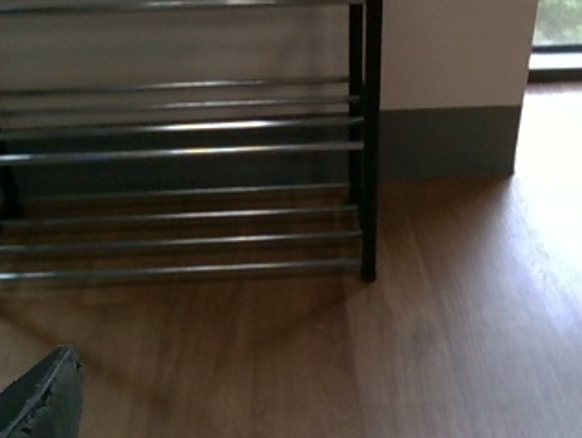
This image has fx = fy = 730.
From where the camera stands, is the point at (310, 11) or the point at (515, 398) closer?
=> point at (515, 398)
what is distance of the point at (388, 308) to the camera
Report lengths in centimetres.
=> 86.7
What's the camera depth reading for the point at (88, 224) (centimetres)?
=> 102.7
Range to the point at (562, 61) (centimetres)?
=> 141.7
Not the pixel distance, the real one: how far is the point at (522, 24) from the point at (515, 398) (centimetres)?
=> 50.6
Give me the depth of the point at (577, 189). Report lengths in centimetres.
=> 107.5
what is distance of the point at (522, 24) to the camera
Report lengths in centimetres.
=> 96.7
